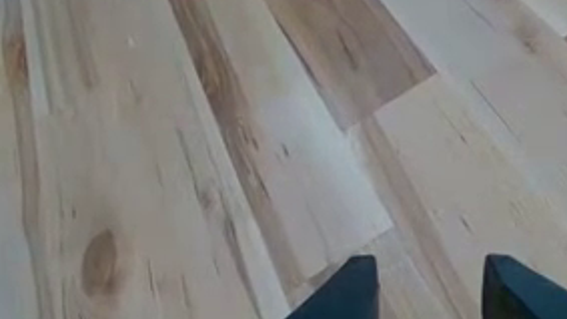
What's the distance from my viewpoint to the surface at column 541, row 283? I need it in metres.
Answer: roughly 0.089 m
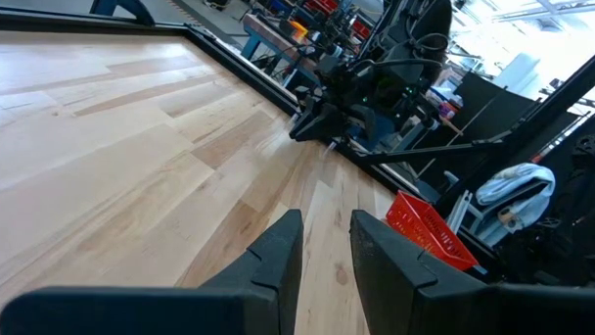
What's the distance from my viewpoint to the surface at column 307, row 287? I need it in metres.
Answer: roughly 0.328 m
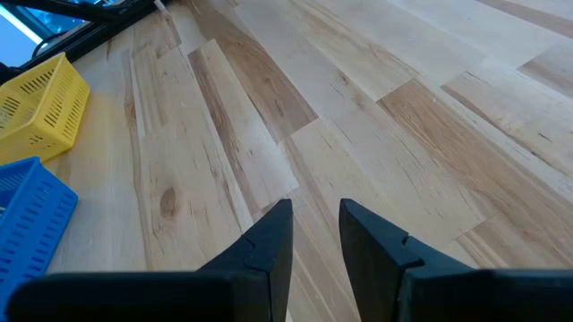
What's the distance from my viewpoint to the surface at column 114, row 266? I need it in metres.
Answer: roughly 0.242 m
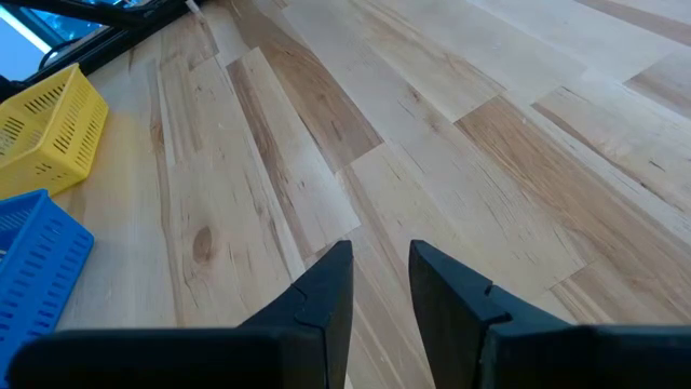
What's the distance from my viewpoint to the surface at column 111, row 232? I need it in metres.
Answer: roughly 0.307 m
